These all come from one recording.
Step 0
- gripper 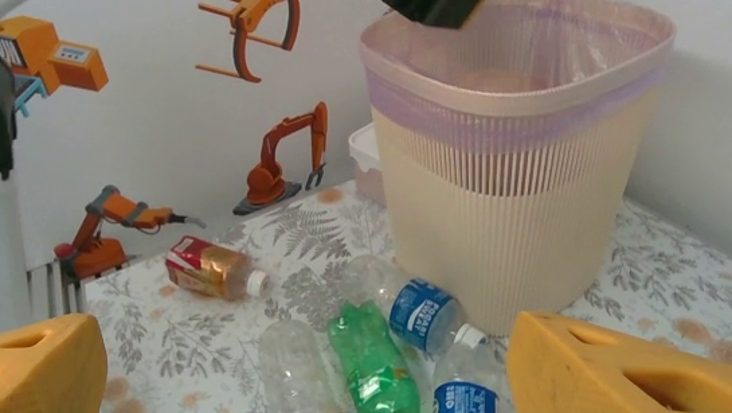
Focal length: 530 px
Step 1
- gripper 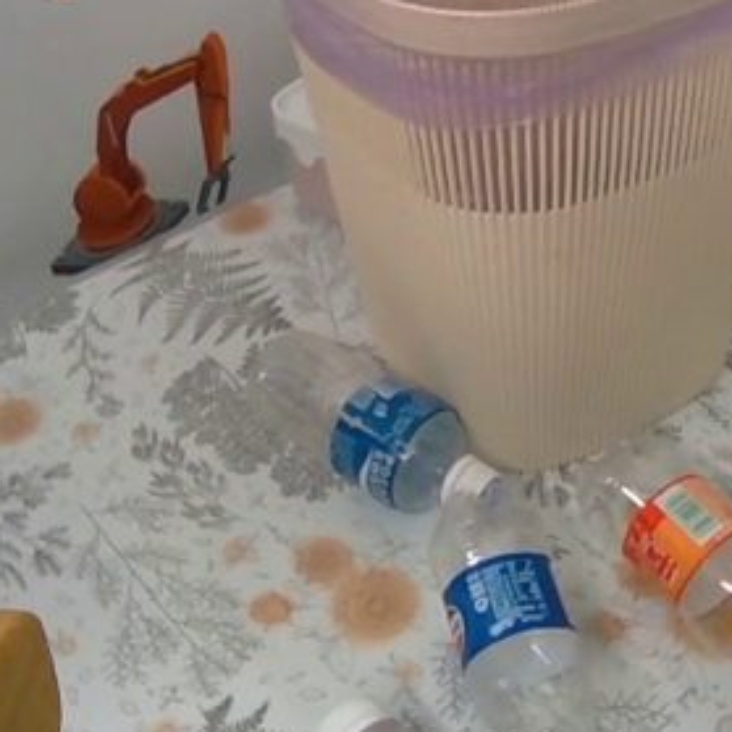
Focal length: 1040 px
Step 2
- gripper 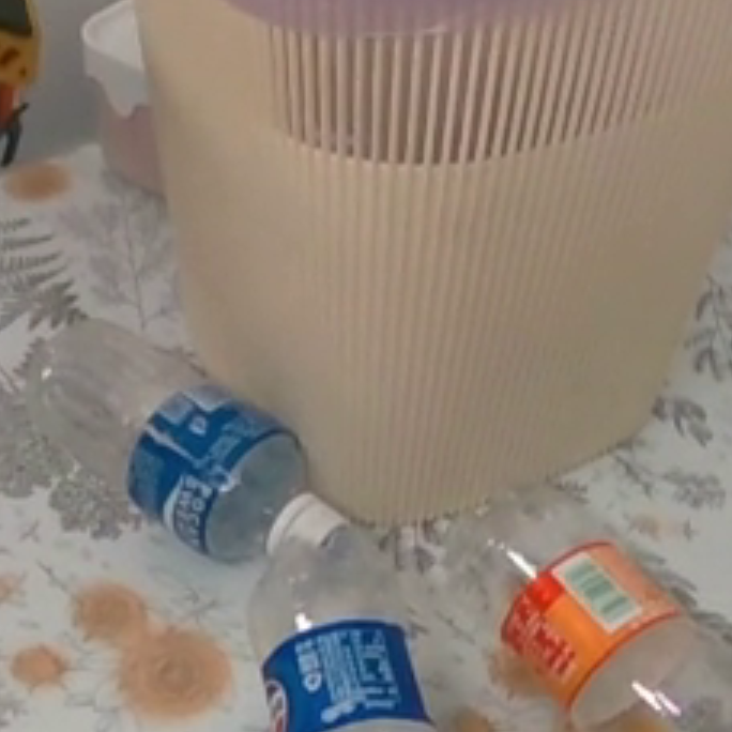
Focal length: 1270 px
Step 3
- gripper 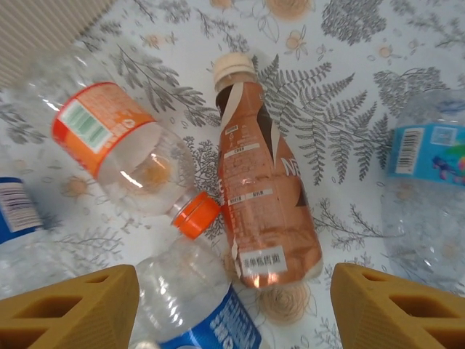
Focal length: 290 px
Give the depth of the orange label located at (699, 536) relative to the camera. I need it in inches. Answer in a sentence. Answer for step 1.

Its depth is about 19.3 inches.

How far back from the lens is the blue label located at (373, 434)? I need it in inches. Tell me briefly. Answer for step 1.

Close to 21.9 inches.

